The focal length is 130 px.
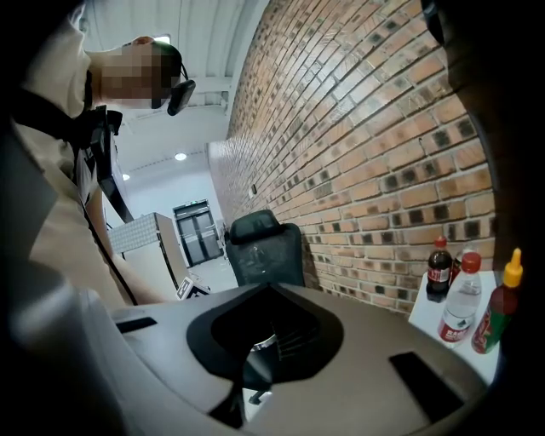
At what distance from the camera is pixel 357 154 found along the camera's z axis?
1.217 feet

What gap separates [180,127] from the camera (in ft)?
4.330

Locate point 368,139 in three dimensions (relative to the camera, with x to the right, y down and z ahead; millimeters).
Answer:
(316, -250, 318)

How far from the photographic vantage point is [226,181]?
2.625 meters

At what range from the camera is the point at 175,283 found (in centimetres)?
179.4

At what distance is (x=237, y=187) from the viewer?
6.241ft

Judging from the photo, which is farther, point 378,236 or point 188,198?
point 188,198

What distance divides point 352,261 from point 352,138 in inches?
20.14

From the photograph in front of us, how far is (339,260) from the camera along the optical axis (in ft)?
1.899

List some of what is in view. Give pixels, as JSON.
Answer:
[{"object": "black mesh office chair", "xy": [265, 248]}]

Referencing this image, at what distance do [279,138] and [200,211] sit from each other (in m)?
5.881

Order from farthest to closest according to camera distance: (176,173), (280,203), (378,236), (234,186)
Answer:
(176,173)
(234,186)
(280,203)
(378,236)

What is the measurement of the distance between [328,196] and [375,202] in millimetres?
208

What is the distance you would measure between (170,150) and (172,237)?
175.8 centimetres

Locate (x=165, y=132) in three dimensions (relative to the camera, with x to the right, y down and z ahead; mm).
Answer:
(-1413, -1139, 1256)

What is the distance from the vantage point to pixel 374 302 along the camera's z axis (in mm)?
425

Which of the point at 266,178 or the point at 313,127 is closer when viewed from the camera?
the point at 313,127

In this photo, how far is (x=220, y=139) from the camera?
5.609 ft
